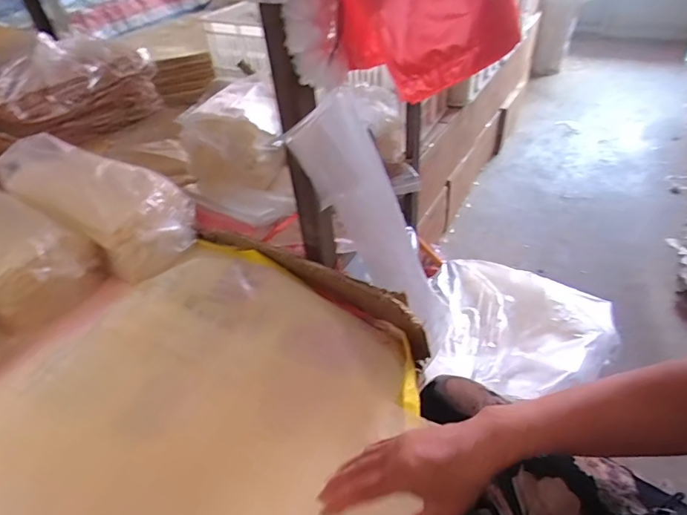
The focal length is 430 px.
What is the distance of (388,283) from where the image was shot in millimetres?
614

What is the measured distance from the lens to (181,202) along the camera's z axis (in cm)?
66.5

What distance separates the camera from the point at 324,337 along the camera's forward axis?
0.554 m

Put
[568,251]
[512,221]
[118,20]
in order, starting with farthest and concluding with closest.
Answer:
[118,20] → [512,221] → [568,251]

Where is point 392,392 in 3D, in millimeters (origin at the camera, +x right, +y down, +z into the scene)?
(58, 161, 510)

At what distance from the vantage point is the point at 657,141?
191.8 centimetres

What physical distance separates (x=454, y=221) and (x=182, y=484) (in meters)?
1.314

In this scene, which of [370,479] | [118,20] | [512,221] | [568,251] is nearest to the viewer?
[370,479]

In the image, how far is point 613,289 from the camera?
1415 mm

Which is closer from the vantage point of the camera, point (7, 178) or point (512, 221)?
point (7, 178)

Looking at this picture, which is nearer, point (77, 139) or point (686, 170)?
point (77, 139)

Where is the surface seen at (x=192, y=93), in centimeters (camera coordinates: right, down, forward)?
(-47.5, -51.6, 134.8)

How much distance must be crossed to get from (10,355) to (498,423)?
58.3 cm

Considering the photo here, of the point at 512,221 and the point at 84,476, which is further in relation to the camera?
the point at 512,221

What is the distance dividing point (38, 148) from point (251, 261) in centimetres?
38.3

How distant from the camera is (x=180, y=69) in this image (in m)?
1.301

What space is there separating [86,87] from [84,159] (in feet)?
1.585

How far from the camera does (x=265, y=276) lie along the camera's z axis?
0.601m

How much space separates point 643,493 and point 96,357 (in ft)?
2.204

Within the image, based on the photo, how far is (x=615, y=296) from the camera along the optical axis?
143.1 cm

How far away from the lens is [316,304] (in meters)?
0.578

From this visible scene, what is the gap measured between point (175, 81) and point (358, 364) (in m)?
1.166

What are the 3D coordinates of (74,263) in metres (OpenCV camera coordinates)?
(-0.368, 0.008, 0.586)
